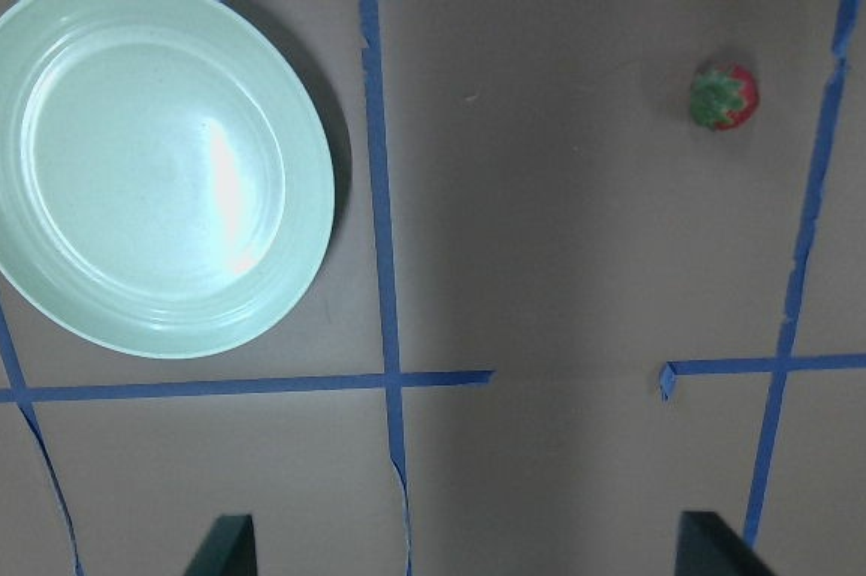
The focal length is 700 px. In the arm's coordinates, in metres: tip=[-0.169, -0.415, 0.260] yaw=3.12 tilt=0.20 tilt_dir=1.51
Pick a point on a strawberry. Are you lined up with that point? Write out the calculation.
Strawberry: at (724, 93)
Spot straight below the gripper: (446, 242)
Error right in the picture ~ 0.133 m
Error up in the picture ~ 0.079 m
Picture right, in the arm's axes = (cos(yaw), sin(yaw)) = (cos(3.12), sin(3.12)) = (-1.000, 0.022)
Picture up, in the arm's axes = (-sin(yaw), cos(yaw)) = (-0.022, -1.000)
Move = error right * picture right + error up * picture up = 0.133 * (-1.000, 0.022) + 0.079 * (-0.022, -1.000) = (-0.135, -0.076) m
Goal = tip + move = (-0.169, -0.415) + (-0.135, -0.076) = (-0.304, -0.491) m
Distance to move = sqrt((-0.135)**2 + (-0.076)**2) = 0.155 m
Lined up (within 0.02 m)? 0.155 >= 0.02, so no
